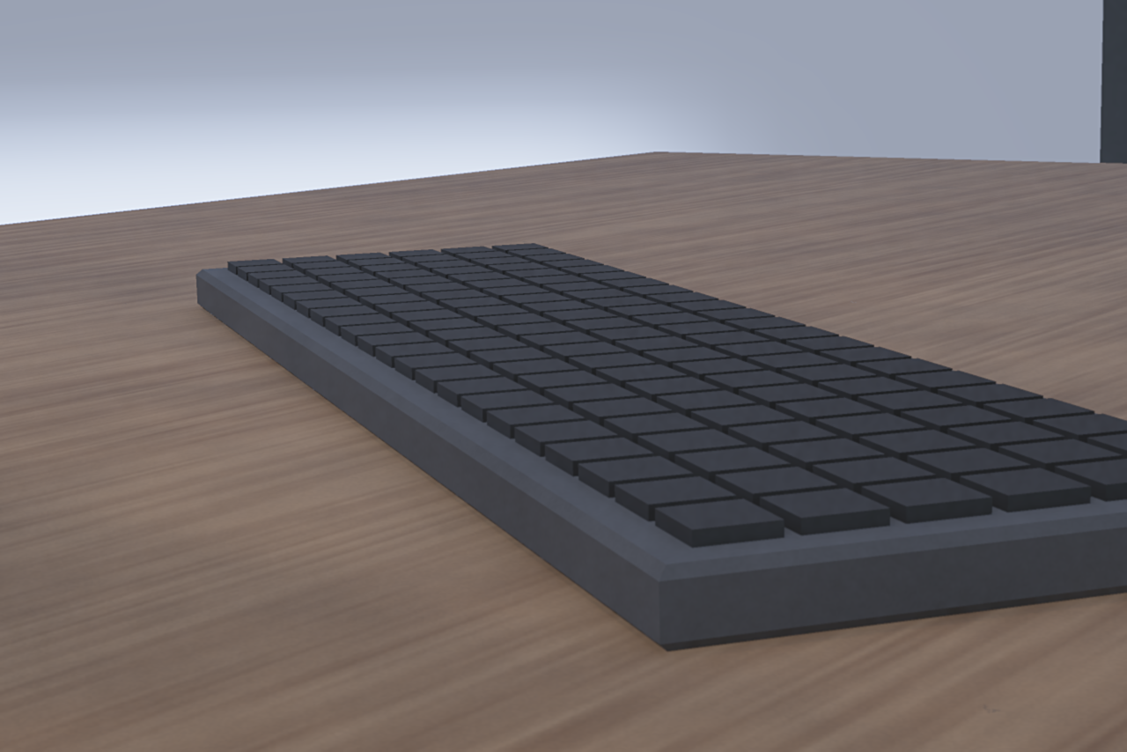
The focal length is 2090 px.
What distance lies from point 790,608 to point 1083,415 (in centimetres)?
11.7

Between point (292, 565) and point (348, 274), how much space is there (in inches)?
11.85

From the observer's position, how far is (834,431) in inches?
16.11

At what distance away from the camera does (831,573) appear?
329 millimetres

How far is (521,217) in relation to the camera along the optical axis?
3.368ft

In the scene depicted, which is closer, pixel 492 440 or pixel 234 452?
pixel 492 440

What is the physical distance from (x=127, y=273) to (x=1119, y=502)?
554 mm

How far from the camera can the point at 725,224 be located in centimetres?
97.0

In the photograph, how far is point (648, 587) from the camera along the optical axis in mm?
324

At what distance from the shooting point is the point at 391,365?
50.8cm

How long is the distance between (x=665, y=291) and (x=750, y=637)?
0.295 meters

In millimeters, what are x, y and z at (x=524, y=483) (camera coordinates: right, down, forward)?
(-7, 20, 384)

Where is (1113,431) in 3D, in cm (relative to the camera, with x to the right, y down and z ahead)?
(10.5, 1.1, 39.9)

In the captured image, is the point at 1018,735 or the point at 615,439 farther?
the point at 615,439

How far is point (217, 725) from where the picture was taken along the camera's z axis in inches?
11.62

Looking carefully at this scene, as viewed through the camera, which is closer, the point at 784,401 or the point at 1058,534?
the point at 1058,534

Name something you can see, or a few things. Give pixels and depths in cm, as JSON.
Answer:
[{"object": "keyboard", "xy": [697, 441], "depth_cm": 39.8}]

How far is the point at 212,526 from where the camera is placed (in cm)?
41.2
